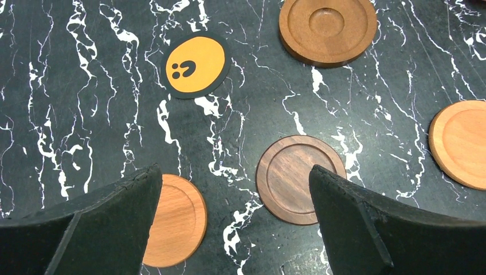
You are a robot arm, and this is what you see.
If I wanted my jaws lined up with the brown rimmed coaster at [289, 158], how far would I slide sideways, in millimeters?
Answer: Right by 54 millimeters
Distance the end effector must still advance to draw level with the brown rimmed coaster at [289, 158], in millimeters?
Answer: 64 millimeters
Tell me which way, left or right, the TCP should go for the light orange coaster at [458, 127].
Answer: Right
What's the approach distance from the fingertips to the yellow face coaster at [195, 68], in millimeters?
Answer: 168 millimeters
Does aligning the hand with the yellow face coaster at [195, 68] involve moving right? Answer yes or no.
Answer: No
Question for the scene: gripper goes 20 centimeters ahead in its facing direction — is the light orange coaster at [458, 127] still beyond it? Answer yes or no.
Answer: No
